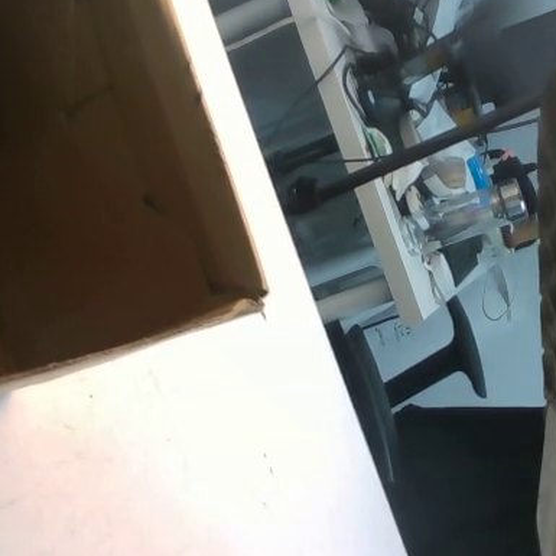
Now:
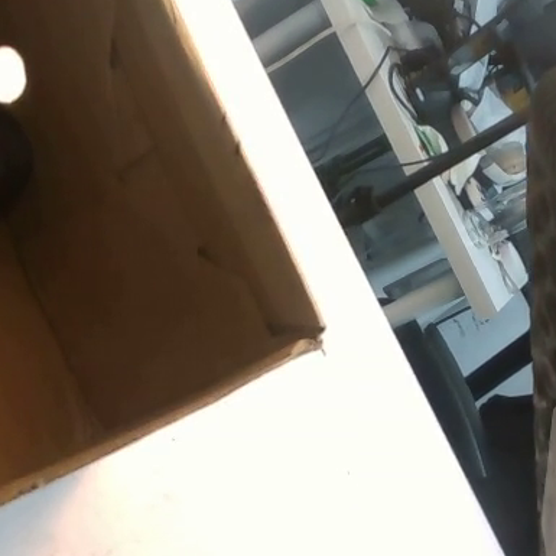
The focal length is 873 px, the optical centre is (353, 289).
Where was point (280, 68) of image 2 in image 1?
[237, 50]
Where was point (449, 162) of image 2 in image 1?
[393, 164]
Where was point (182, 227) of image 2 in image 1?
[131, 172]
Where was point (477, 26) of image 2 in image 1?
[433, 39]
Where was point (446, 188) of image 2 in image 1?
[387, 192]
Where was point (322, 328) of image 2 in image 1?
[265, 292]
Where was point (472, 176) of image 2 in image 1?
[414, 184]
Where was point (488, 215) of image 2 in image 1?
[425, 225]
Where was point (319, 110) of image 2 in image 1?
[269, 99]
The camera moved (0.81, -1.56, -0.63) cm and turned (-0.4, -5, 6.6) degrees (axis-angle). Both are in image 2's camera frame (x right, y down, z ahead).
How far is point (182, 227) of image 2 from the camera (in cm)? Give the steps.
In image 1: (131, 172)
Lens distortion: small
Corrected for the turn = (131, 172) rotated by (0.4, 5, -6.6) degrees = (198, 190)
Shift in y = 190 − 227 = -37 px
Pixels from centre = 190 − 289 = -99 px
Depth = (focal length × move down − pixels from centre × move ahead) / shift = (873 × (-1.56) − (-99) × (-0.63)) / (-37) = (-1361.88 − 62.37) / (-37) = -1424.25 / (-37) = 38.5 cm
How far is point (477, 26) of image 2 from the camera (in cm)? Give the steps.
In image 1: (433, 39)
Lens distortion: small
Corrected for the turn = (433, 39) rotated by (0.4, 5, -6.6) degrees = (481, 18)
Shift in y = 18 − 26 = -8 px, too small to triangulate
Depth by eye ≈ 167.6 cm
